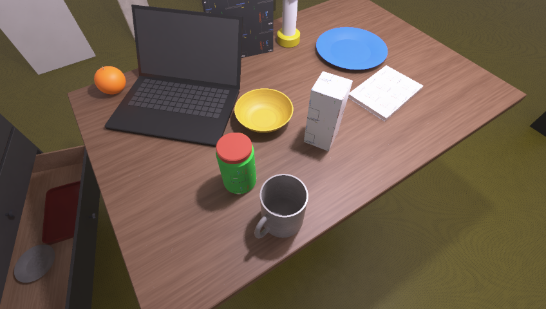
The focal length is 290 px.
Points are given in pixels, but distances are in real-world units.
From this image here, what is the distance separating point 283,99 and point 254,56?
250mm

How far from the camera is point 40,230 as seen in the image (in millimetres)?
1247

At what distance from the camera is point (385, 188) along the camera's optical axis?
667 mm

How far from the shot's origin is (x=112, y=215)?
24.69 inches

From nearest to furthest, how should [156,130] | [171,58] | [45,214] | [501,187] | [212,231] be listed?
1. [212,231]
2. [156,130]
3. [171,58]
4. [45,214]
5. [501,187]

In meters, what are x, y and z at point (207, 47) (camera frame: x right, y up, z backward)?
(-0.184, 0.299, -0.807)

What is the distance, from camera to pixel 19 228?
125.1cm

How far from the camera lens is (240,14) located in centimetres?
83.0

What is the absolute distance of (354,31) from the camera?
1009mm

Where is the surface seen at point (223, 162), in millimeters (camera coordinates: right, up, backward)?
(-96, -16, -564)

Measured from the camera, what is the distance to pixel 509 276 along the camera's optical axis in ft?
4.744

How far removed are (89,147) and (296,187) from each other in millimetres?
544

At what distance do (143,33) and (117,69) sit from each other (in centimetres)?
12.7

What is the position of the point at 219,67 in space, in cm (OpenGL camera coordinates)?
(-15.2, 24.9, -82.4)

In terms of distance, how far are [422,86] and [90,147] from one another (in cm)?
92.8

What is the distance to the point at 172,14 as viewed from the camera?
78.5 centimetres

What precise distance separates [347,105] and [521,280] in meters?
1.418

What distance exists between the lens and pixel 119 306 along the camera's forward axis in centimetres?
136.9

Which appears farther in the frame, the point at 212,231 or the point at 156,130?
the point at 156,130

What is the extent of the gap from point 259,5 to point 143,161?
1.759ft

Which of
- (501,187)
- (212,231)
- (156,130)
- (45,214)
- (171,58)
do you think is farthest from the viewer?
(501,187)

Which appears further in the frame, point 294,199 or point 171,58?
point 171,58
